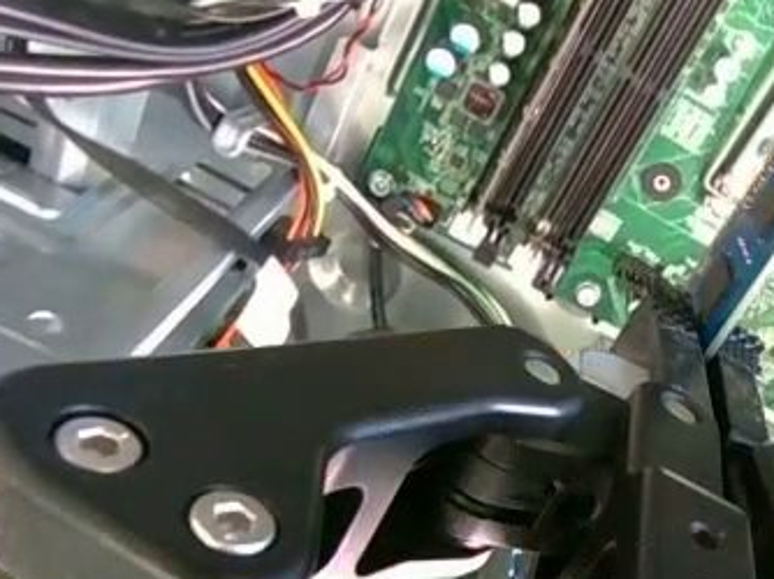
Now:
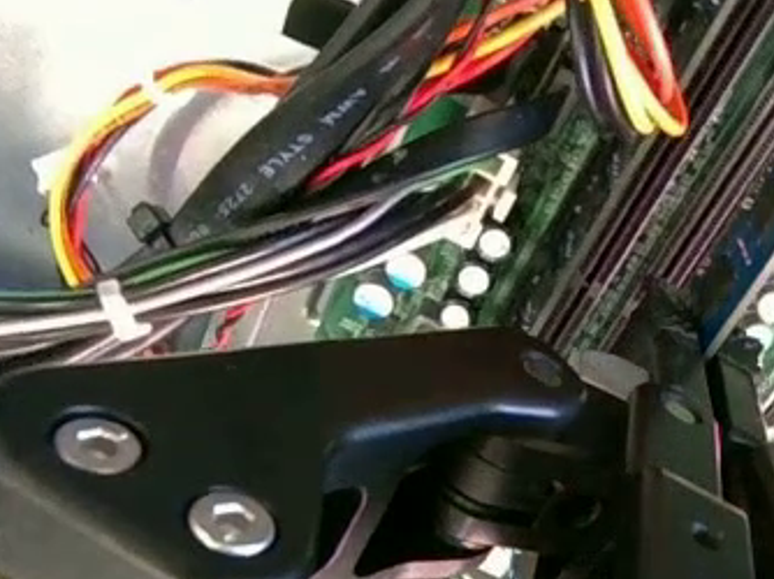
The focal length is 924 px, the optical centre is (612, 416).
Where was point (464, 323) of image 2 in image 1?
[506, 78]
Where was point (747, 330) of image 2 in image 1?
[708, 95]
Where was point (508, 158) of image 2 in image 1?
out of view
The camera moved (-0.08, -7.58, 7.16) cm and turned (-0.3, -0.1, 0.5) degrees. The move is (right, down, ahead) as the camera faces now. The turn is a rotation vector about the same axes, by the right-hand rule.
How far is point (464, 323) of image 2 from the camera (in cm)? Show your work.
In image 1: (506, 78)
Lens distortion: small
With the camera's turn undone = (506, 78) rotated by (0.3, 0.1, -0.5) degrees = (504, 74)
Shift in y = 74 - 323 = -249 px
Pixels from centre = 74 - 416 = -342 px
Depth = (focal length * move down - pixels from centre * move ahead) / shift = (924 * (-7.58) - (-342) * 7.16) / (-249) = (-7003.92 - (-2448.72)) / (-249) = -4555.2 / (-249) = 18.3 cm
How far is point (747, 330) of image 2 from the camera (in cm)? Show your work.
In image 1: (708, 95)
Lens distortion: small
With the camera's turn undone = (708, 95) rotated by (0.3, 0.1, -0.5) degrees = (707, 89)
Shift in y = 89 - 330 = -241 px
Pixels from centre = 89 - 416 = -327 px
Depth = (focal length * move down - pixels from centre * move ahead) / shift = (924 * (-7.58) - (-327) * 7.16) / (-241) = (-7003.92 - (-2341.32)) / (-241) = -4662.6 / (-241) = 19.3 cm
